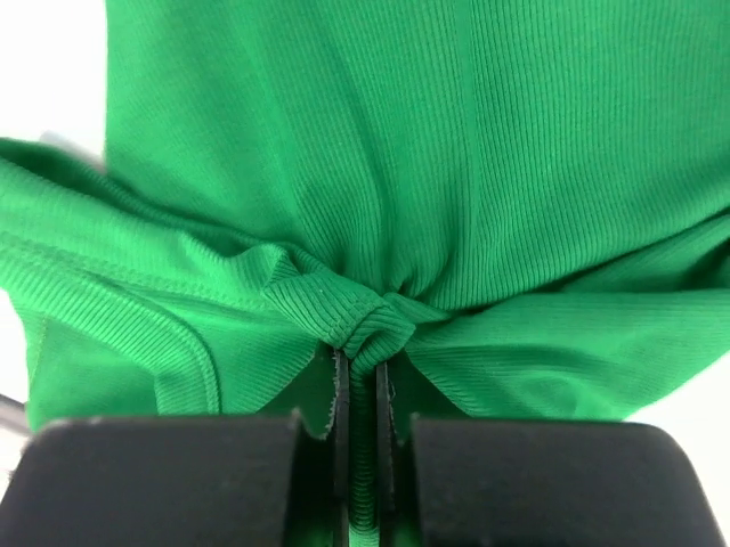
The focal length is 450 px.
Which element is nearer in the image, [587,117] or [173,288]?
[587,117]

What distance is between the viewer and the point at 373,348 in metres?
0.12

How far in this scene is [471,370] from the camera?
13.5 centimetres

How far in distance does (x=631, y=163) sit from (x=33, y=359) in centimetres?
20.5

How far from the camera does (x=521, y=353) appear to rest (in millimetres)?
133

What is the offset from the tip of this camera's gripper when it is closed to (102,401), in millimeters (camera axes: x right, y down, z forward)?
(-95, 25, 11)

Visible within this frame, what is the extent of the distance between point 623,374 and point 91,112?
180mm

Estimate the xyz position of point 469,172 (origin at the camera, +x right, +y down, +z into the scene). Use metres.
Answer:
(0.027, -0.028, 0.120)

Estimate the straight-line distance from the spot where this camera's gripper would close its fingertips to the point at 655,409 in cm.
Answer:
11.4

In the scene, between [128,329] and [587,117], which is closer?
[587,117]

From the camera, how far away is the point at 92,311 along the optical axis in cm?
13.9

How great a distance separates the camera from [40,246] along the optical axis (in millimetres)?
134

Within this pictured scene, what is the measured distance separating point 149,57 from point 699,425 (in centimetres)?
22.3

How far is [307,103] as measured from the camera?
11.6 cm

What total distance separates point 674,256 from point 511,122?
6.2 centimetres

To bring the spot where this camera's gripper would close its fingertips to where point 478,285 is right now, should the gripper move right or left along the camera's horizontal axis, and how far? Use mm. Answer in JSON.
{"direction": "right", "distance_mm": 33}

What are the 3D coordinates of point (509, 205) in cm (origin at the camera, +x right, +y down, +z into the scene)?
(3.8, -2.0, 12.2)

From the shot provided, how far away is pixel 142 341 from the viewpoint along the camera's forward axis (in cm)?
14.3

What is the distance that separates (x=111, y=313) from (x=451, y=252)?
10.7 centimetres

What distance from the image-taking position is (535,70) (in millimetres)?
111

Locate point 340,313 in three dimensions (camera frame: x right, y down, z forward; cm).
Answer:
(-0.8, 0.9, 11.7)

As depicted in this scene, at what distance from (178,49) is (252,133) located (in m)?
0.03

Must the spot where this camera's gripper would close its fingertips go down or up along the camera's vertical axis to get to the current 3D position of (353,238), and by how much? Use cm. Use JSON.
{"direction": "up", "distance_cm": 3.1}

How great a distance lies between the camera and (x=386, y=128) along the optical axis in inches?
4.69
